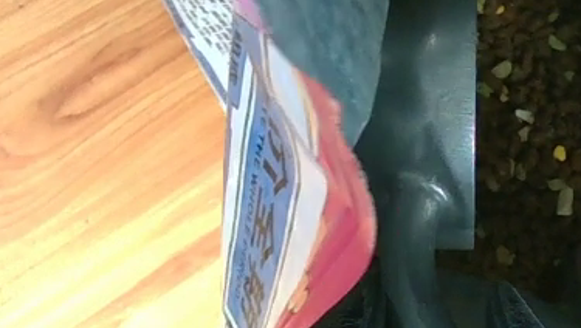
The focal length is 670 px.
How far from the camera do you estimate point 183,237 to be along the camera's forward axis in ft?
1.168

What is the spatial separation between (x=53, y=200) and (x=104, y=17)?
0.284ft

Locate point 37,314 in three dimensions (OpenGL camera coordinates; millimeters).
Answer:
(-116, -72, -344)

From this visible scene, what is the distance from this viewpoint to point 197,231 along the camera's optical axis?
1.173 feet

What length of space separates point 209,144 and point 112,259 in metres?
0.072

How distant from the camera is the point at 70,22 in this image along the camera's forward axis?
0.329 meters

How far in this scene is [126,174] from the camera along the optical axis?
344 mm

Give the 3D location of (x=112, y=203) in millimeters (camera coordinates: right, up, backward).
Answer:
(-82, -20, -345)

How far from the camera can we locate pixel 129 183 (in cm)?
34.6

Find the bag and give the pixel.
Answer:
(275, 192)

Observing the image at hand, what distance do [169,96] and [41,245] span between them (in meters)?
0.090

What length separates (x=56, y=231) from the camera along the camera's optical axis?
34.0 cm

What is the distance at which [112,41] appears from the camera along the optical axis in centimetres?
33.4

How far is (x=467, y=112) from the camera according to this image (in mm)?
145
